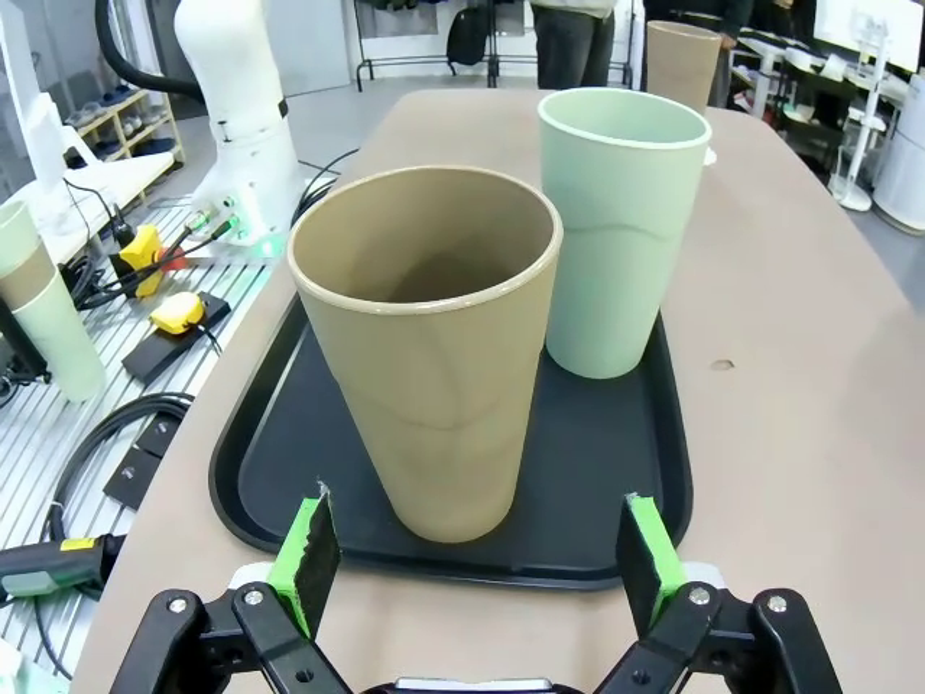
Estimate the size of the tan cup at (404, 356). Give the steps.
True size ~ 13.3 cm
Endpoints: (382, 483), (438, 167)
Size in the image = sqrt((438 - 382)**2 + (483 - 167)**2) = 321 px
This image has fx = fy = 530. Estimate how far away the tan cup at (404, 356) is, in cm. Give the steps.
Depth = focal length * true size / size in the image = 530 * 13.3 / 321 = 22.0 cm
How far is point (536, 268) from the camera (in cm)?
14.1
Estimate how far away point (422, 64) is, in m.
3.628
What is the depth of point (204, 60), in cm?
50.7
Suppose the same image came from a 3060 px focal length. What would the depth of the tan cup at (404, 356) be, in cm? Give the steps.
Depth = focal length * true size / size in the image = 3060 * 13.3 / 321 = 126.8 cm
